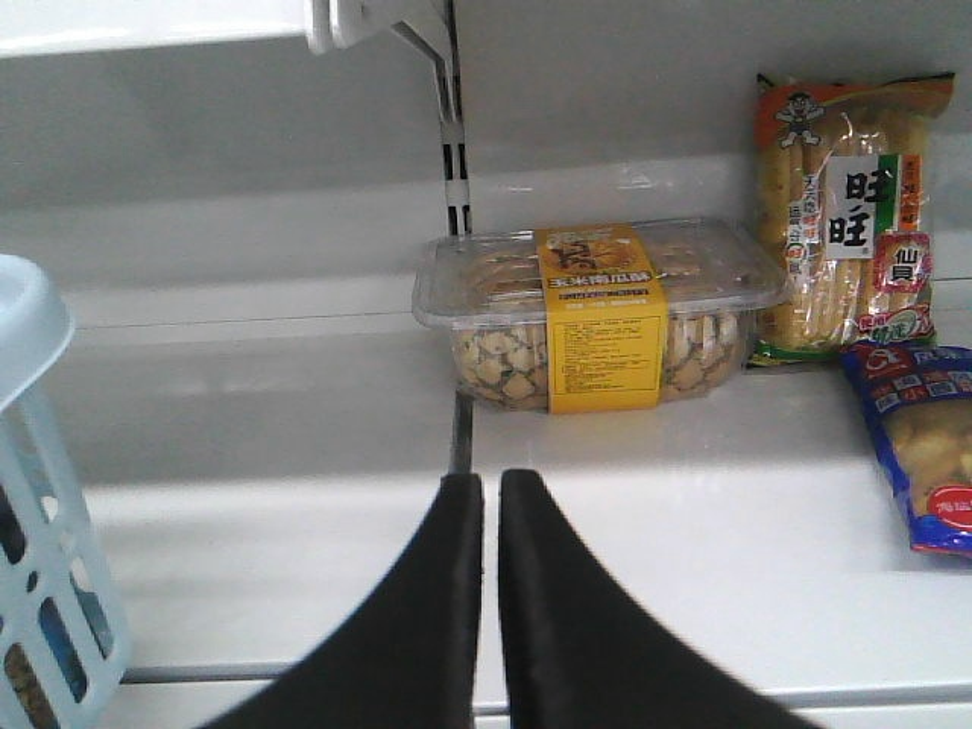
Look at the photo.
- What's the remaining forward stroke to the light blue basket?
- About 0.117 m
- Determine, in the wrist camera frame, whether the TCP must shift up or down to point straight at the light blue basket.
- Down
- Looking at the image, is the light blue basket situated on the gripper's left or right?
- Left
